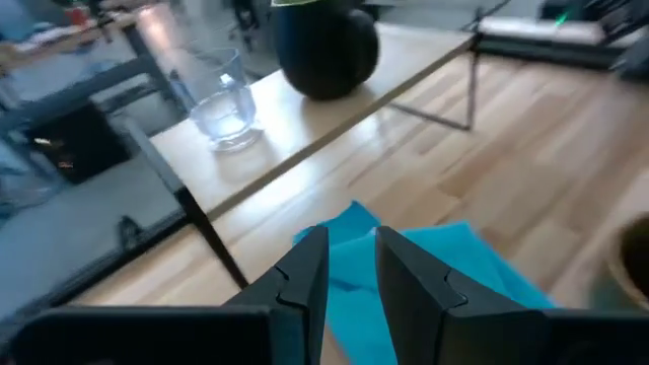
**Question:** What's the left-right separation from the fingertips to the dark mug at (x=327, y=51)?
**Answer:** 1.1 centimetres left.

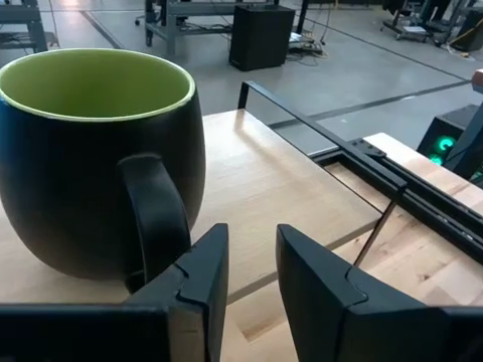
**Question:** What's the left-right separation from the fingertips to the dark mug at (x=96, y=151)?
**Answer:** 6.1 centimetres left.

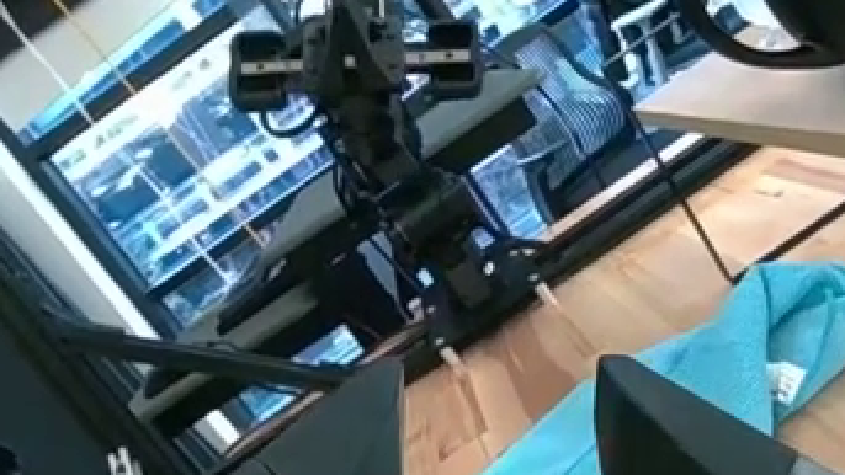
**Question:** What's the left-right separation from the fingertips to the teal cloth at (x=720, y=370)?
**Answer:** 14.9 centimetres right.

